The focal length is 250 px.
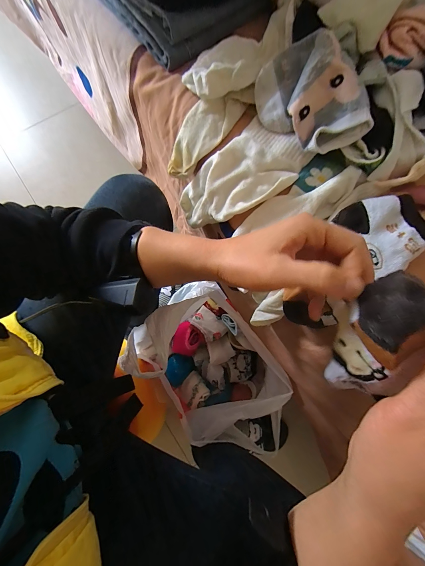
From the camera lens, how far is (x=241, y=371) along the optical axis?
2.100 ft

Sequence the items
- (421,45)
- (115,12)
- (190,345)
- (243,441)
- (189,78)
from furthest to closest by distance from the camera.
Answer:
(190,345)
(243,441)
(115,12)
(189,78)
(421,45)

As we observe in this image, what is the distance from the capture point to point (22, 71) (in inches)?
39.44

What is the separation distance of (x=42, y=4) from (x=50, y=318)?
0.584m

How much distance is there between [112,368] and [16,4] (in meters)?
0.880

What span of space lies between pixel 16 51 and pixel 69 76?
0.594m

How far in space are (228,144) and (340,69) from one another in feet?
0.404

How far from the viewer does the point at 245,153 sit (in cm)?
28.9

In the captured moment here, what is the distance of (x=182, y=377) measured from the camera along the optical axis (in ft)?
2.104

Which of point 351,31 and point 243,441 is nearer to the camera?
point 351,31

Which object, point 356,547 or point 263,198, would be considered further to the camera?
point 263,198

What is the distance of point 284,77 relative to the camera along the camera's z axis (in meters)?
0.267

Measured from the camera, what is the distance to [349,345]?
184 millimetres

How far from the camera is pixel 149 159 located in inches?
19.14

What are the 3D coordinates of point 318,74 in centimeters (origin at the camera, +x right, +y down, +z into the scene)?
(10.0, -19.7, 23.3)

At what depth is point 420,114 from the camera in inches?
9.53

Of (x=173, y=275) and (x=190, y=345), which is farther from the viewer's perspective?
(x=190, y=345)

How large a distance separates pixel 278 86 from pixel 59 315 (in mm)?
414

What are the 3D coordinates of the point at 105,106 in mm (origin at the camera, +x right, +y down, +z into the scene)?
(-218, -359, 502)

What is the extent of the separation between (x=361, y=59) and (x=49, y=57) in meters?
0.800

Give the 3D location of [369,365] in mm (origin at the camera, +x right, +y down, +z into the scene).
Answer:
(110, 58, 172)

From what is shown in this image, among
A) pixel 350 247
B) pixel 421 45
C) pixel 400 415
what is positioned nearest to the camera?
pixel 400 415

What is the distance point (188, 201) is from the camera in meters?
0.376
